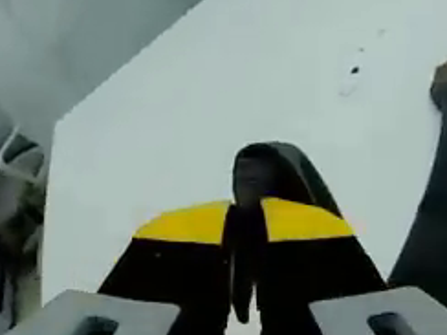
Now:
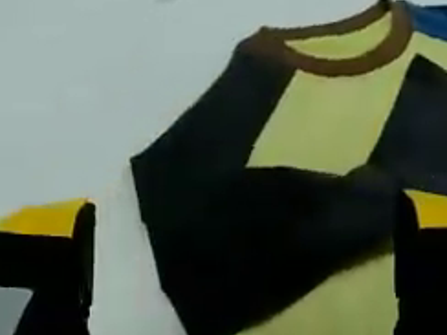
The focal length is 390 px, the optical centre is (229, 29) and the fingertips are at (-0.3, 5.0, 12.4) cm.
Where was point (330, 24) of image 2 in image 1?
out of view
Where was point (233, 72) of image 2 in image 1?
[446, 112]
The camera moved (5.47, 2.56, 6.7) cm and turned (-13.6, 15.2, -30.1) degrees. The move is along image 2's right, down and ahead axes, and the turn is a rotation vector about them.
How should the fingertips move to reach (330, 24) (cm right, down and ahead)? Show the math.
In image 1: out of view, so can't triangulate
Depth by eye ≈ 31.1 cm
Right of the camera ≈ 8.3 cm
Down from the camera ≈ -0.4 cm
Offset = (right, down, depth) - fingertips = (8.3, -0.4, 31.1) - (-0.3, 5.0, 12.4) = (8.6, -5.4, 18.7) cm
Is that point where the fingertips would close? no
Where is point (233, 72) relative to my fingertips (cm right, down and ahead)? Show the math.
In image 1: (446, 112)
Lens distortion: too large to triangulate
Depth by eye ≈ 26.0 cm
Right of the camera = (x - centre x) · depth / focal length = (233 - 229) · 26.0 / 390 = 0.3 cm
Down from the camera = (y - centre y) · depth / focal length = (72 - 29) · 26.0 / 390 = 2.9 cm
Offset = (right, down, depth) - fingertips = (0.3, 2.9, 26.0) - (-0.3, 5.0, 12.4) = (0.6, -2.1, 13.6) cm
Is that point where the fingertips would close? no
